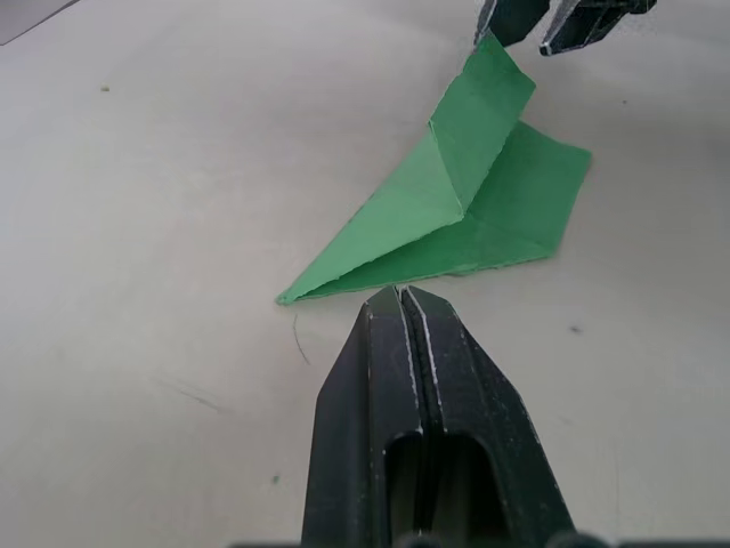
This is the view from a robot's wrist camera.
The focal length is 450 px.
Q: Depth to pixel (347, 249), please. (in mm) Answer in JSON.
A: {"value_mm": 162}
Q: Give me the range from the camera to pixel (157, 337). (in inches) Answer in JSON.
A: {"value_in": 5.7}
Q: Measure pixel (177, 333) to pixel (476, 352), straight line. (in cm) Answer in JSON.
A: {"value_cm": 10.9}
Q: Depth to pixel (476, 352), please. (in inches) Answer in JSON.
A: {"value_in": 2.8}
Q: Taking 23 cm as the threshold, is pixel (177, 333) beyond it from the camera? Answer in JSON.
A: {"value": false}
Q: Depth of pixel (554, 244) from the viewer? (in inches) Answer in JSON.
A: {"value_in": 7.1}
